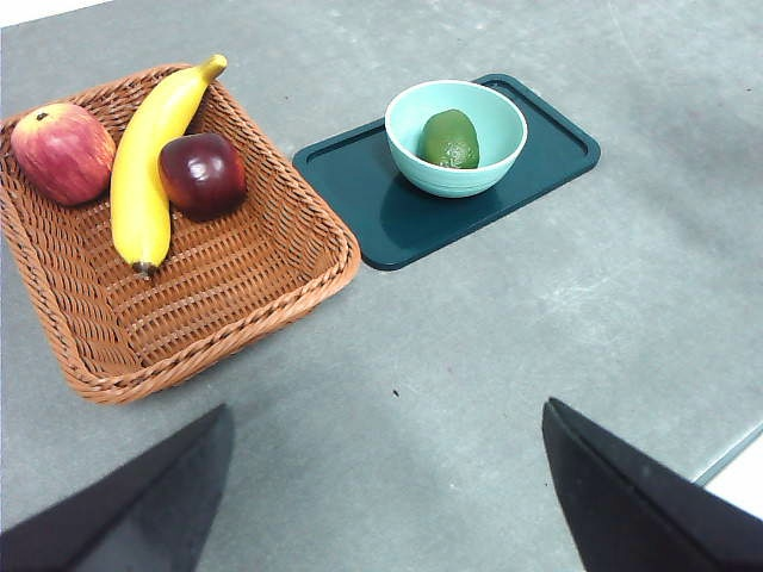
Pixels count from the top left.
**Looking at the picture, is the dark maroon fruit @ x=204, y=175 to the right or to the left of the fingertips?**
left

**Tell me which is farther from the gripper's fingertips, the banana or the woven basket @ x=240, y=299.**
the banana

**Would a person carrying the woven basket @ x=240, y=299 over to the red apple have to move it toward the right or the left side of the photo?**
left

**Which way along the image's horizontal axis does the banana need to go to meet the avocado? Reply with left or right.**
right

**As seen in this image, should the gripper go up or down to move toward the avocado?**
up

